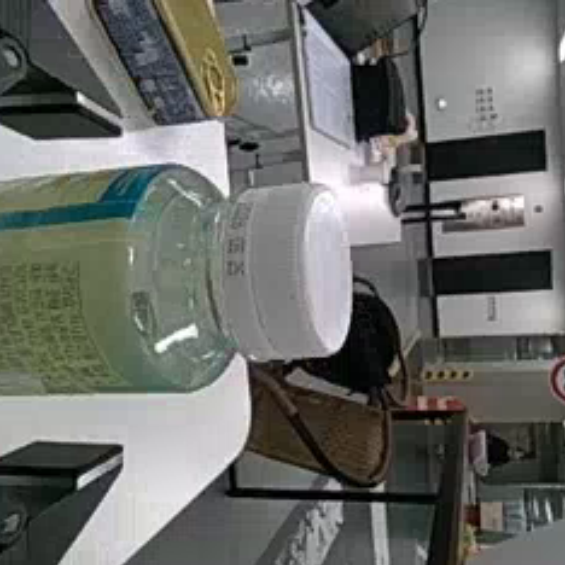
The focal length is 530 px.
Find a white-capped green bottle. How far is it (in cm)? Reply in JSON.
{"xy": [109, 276], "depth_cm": 10.2}
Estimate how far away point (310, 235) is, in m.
0.106
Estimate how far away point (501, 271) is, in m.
7.657
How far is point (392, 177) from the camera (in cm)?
192.5
